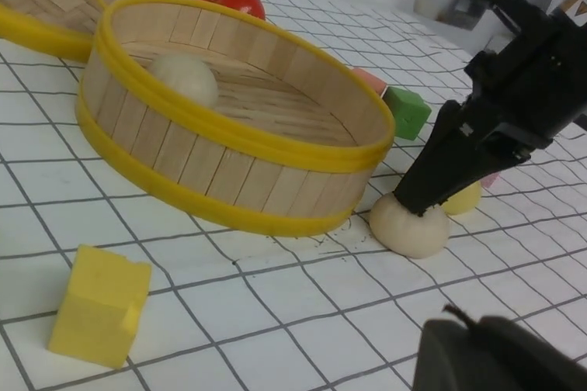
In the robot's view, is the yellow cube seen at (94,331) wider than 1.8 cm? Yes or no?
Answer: Yes
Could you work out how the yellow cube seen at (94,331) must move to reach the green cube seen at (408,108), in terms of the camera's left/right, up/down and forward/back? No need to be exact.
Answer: 24 cm to the right, then 14 cm up, then 34 cm forward
